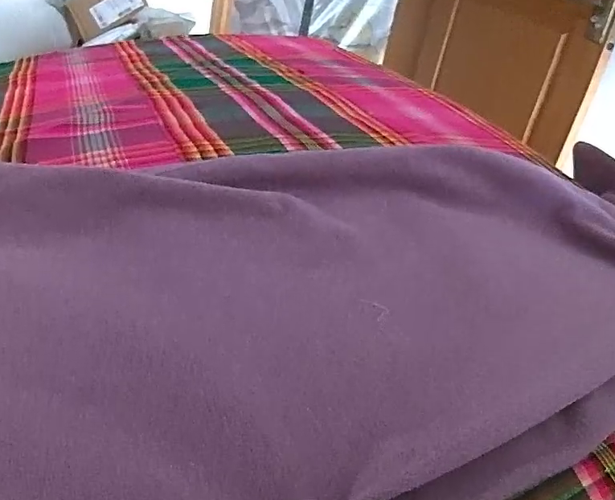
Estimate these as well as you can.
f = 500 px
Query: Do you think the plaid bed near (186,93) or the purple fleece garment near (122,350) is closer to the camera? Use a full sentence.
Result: Weighing the plaid bed near (186,93) against the purple fleece garment near (122,350) for camera distance, the nearer is the purple fleece garment.
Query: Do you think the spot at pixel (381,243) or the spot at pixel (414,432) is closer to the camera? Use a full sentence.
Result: Weighing the spot at pixel (381,243) against the spot at pixel (414,432) for camera distance, the nearer is the spot at pixel (414,432).
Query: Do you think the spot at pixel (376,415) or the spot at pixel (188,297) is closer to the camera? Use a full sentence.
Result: Weighing the spot at pixel (376,415) against the spot at pixel (188,297) for camera distance, the nearer is the spot at pixel (376,415).
